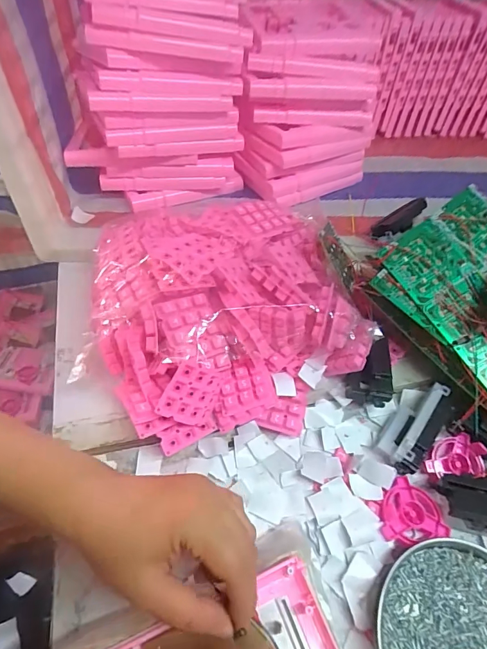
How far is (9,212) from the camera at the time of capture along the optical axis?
102.2 cm

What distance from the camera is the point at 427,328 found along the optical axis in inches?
15.30

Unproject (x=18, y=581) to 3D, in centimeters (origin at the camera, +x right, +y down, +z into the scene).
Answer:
(-21.9, 25.1, 38.3)

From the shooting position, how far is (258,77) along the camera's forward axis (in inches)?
19.33

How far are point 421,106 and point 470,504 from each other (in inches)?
24.46

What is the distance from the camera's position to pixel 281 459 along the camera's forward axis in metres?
0.361

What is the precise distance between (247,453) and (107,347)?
158 mm

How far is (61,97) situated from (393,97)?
501 mm

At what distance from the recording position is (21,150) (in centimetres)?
37.9

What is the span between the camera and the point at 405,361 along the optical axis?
0.438 m

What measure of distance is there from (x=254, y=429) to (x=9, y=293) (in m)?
1.162

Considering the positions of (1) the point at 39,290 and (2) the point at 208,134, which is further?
(1) the point at 39,290

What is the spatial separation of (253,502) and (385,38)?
0.649 m

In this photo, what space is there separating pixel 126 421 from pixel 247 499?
0.127m

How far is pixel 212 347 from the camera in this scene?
348mm

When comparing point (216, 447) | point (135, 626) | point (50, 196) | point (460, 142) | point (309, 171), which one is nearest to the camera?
point (135, 626)

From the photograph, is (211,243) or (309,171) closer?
(211,243)

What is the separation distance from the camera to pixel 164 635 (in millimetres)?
251

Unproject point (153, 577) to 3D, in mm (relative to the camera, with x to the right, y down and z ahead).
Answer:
(-51, 144, 223)

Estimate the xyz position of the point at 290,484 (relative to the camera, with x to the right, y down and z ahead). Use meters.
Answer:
(0.042, 0.143, 0.350)

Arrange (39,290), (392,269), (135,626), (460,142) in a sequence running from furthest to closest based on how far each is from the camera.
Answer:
(39,290) > (460,142) > (392,269) > (135,626)

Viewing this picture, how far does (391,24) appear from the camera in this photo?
564 mm
